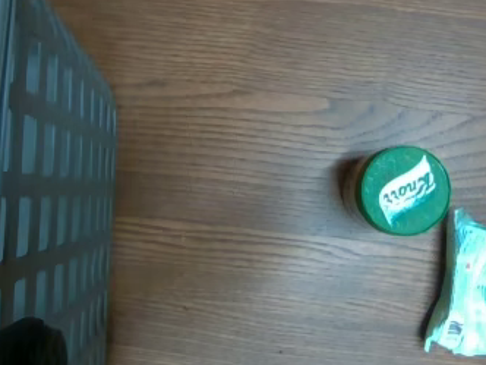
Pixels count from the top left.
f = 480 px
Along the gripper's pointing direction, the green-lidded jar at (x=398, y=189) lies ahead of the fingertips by 22.7 cm.
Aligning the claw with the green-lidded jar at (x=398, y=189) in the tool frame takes 8.3 cm right and 8.2 cm down.
